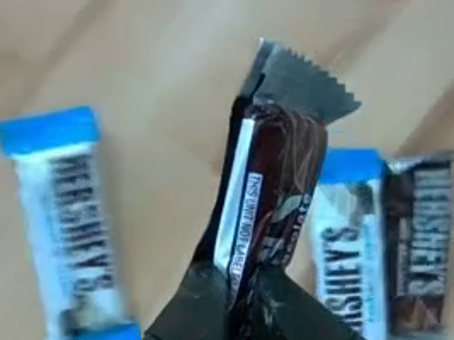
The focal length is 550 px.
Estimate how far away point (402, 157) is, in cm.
22.6
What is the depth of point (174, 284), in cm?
21.6
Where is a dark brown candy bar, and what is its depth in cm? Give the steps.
Location: (422, 175)
Edge pixels: (419, 155), (419, 334)
Size in pixels = 334 - 155 = 179 px
True size: about 7.5 cm
Distance = focal length * true size / size in pixels = 550 * 7.5 / 179 = 23.0 cm
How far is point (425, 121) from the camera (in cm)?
22.7
